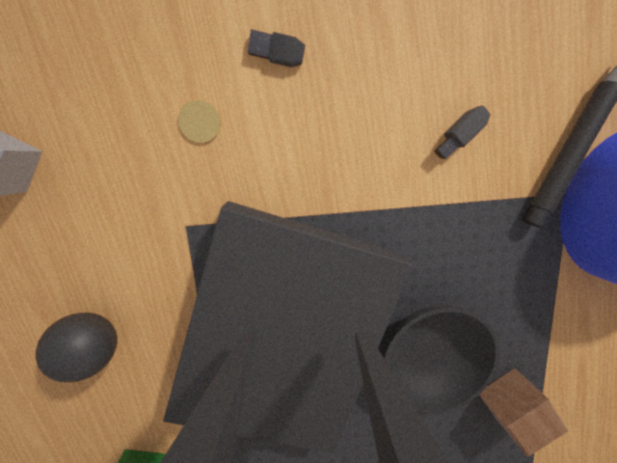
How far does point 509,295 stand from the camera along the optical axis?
0.228 m

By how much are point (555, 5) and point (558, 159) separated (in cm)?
9.1

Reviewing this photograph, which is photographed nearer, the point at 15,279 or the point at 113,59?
the point at 113,59

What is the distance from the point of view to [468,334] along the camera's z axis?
8.77 inches

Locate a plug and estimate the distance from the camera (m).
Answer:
[463, 130], 0.184 m

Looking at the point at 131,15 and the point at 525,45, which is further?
the point at 525,45

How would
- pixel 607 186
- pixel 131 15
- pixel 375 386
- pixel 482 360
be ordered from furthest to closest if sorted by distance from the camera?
pixel 482 360 → pixel 607 186 → pixel 131 15 → pixel 375 386

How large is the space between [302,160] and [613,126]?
209 millimetres

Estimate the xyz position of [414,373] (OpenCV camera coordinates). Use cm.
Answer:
(7.9, 10.6, 23.0)

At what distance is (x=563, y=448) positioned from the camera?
0.886 ft

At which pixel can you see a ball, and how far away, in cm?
(76, 347), 17.1 cm

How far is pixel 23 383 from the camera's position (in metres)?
0.211

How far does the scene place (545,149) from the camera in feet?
0.672

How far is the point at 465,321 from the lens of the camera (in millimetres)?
218

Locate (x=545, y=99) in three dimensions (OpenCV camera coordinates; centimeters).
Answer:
(15.1, -8.4, 19.7)

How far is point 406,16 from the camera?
0.179 m

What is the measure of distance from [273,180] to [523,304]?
0.206 meters

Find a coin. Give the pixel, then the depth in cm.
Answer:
(199,121), 18.0 cm

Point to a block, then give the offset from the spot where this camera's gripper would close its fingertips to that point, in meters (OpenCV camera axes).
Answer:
(523, 412), offset (0.152, 0.069, 0.050)

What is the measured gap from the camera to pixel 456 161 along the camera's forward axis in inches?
7.93

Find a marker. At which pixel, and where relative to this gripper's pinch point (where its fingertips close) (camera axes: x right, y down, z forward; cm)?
[573,151], offset (16.8, -10.6, 2.9)

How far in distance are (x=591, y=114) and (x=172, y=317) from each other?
29.8cm
